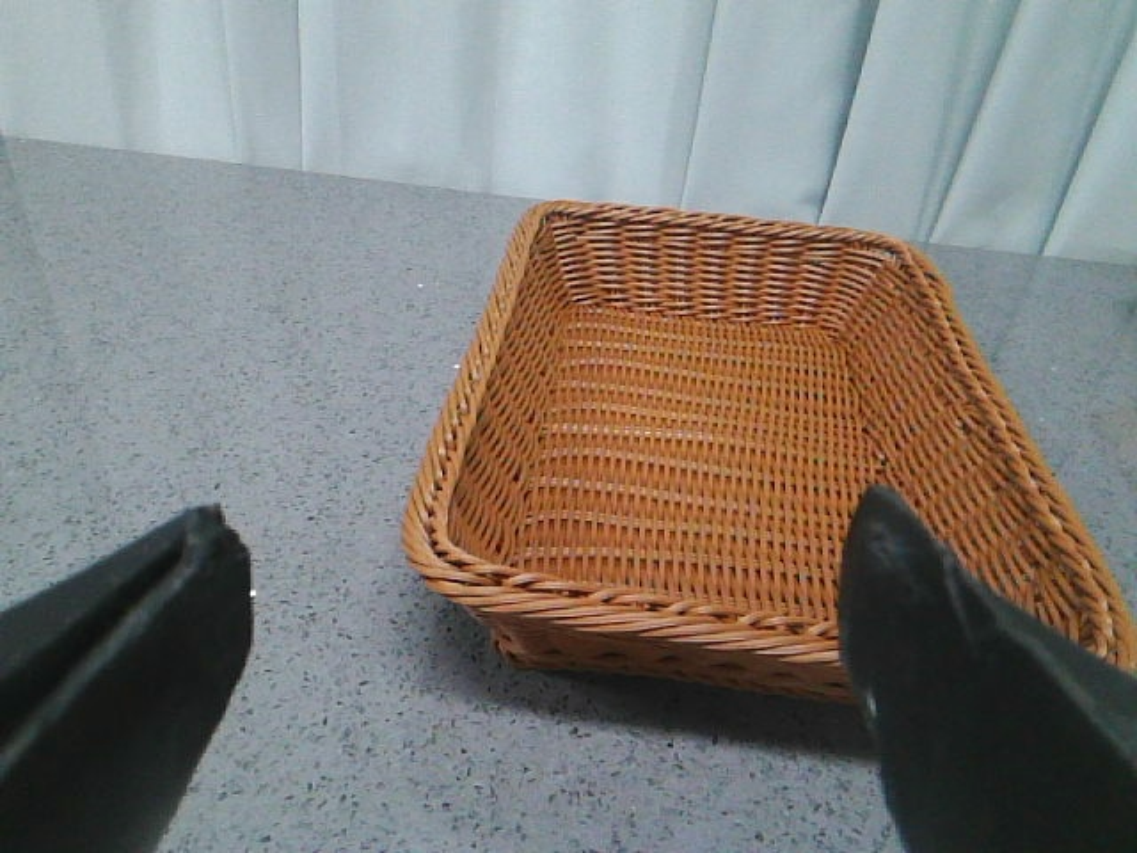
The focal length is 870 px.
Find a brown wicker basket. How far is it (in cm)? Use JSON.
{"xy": [747, 446], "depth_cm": 43.7}
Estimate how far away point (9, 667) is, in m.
0.064
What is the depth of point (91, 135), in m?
0.723
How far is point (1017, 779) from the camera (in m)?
0.074
